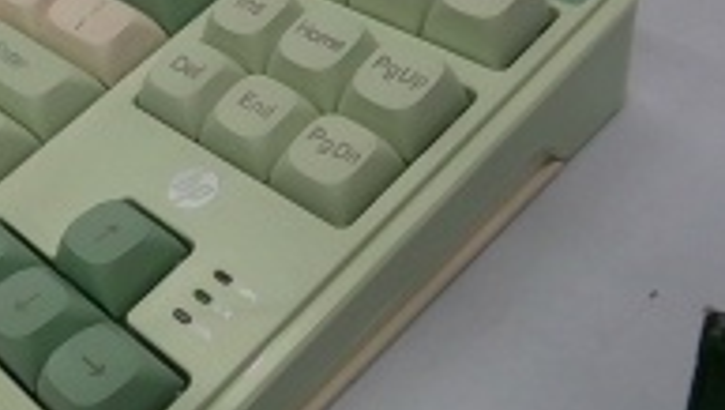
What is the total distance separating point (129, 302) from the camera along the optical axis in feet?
0.447

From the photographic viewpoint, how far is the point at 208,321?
133 mm

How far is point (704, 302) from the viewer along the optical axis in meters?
0.163

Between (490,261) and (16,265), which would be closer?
(16,265)

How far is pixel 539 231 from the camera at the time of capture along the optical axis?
6.91 inches

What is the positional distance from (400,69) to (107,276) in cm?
6.5

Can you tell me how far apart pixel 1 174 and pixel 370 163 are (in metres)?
0.075

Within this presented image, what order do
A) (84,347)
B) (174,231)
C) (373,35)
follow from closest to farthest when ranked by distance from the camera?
(84,347) → (174,231) → (373,35)

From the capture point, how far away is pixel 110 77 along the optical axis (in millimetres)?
172

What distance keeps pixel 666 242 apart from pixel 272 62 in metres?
0.085

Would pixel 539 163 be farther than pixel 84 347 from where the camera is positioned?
Yes

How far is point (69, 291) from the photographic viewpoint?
13.3 centimetres

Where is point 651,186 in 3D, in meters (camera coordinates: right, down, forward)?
(0.059, -0.003, 0.183)

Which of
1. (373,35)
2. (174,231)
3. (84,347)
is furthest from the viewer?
(373,35)

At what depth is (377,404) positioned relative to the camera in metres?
0.149

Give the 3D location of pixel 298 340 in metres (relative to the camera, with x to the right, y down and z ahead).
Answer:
(-0.011, 0.022, 0.132)

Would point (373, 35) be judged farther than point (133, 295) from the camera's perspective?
Yes

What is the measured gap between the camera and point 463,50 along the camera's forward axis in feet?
0.549

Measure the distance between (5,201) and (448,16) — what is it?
0.305 ft

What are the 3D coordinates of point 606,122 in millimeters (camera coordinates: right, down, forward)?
(53, -18, 195)

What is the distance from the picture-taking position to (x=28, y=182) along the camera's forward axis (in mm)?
155

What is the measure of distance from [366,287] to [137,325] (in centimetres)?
3.9

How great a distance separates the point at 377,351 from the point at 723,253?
7.0cm
